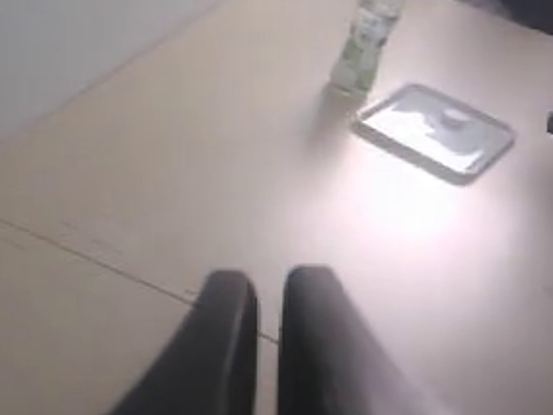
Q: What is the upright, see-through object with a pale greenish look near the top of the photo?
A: It is a bottle.
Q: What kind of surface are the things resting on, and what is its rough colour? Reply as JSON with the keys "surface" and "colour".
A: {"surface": "smooth flat surface", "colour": "light beige"}
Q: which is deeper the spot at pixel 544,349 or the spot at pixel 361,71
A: The spot at pixel 361,71
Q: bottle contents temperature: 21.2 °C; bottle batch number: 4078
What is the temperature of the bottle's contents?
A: The bottle's contents are at 21.2 °C.
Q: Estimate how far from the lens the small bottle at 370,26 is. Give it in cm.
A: 134.0 cm
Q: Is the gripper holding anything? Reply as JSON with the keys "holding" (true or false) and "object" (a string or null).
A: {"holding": false, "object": null}
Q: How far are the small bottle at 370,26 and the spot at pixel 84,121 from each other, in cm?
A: 44.7 cm
